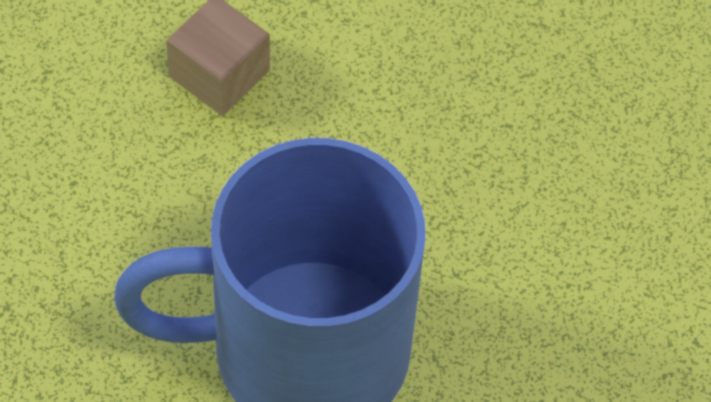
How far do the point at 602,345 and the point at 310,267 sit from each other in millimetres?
119

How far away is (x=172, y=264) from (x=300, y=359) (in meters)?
0.057

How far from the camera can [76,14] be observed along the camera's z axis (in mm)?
990

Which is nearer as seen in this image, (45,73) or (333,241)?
(333,241)

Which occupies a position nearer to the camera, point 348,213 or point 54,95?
point 348,213

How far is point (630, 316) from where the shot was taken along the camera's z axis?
36.58 inches

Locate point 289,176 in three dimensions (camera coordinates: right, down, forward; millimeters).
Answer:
(-24, -9, 868)

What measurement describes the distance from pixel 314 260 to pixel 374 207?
61 mm

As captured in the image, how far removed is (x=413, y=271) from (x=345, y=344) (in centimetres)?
3.6

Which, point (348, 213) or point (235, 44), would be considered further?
point (235, 44)

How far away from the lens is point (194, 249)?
0.842 metres

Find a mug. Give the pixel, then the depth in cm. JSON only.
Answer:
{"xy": [304, 262], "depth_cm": 93.1}

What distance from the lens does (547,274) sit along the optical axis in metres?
0.937

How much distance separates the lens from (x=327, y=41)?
98.7 centimetres

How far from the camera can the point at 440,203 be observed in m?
0.951

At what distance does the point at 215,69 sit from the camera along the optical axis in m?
0.943

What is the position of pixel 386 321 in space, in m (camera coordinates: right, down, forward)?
(0.011, 0.043, 0.832)

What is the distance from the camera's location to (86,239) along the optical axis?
938mm
